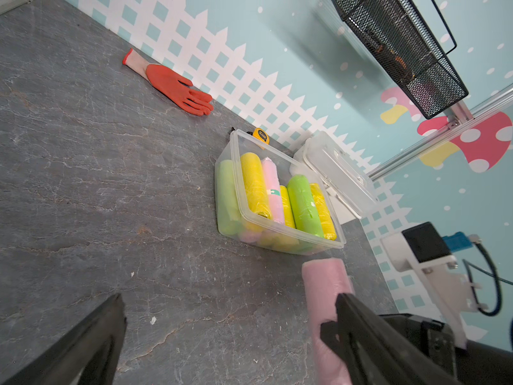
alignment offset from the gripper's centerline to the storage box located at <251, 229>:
4.0 cm right and 13.4 cm down
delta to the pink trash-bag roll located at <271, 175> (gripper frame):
8.6 cm right, 8.6 cm down and 32.9 cm forward
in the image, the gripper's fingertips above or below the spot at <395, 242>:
below
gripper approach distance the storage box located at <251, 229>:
22.9 cm
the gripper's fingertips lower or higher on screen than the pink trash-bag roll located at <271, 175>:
lower
